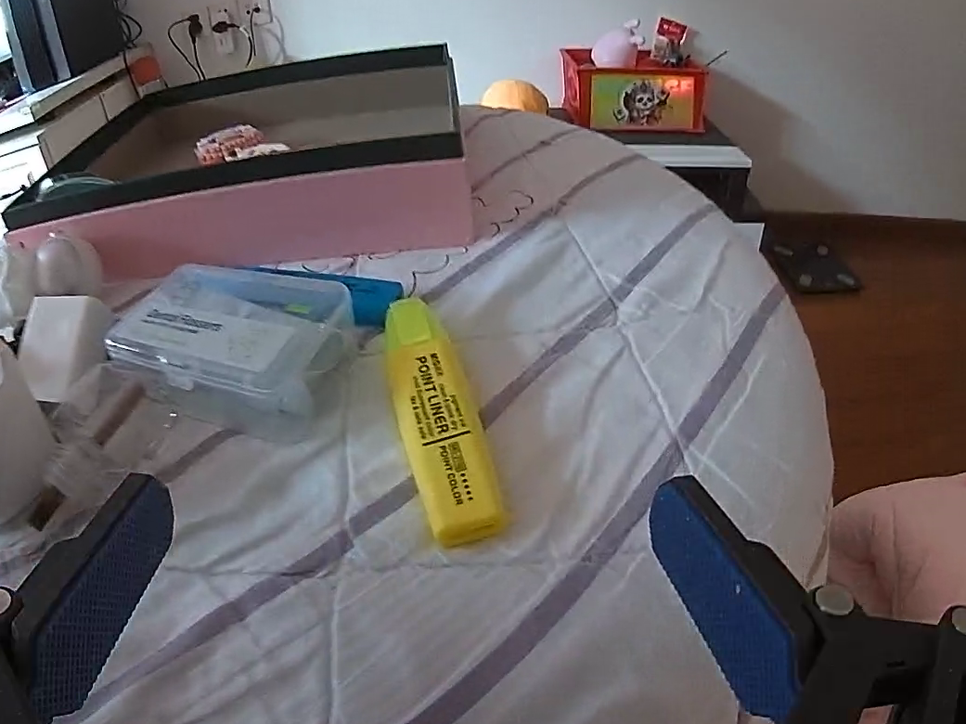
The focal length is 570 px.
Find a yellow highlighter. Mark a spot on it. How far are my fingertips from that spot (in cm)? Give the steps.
Where the fingertips would meet: pixel (412, 476), depth ≈ 12.9 cm
Yellow highlighter: pixel (440, 420), depth ≈ 17.4 cm
Forward = object depth − fingertip depth = 17.4 − 12.9 = 4.5 cm
Right of the fingertips ≈ 0.9 cm
Down from the fingertips ≈ -0.5 cm
Distance = √(forward² + right² + down²) = √(4.5² + 0.9² + (-0.5)²) = 4.6 cm
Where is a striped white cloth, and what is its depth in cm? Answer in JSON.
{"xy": [418, 704], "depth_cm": 11.4}
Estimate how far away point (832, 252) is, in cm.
137.8
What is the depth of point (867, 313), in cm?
116.5
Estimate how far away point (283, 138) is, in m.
0.441
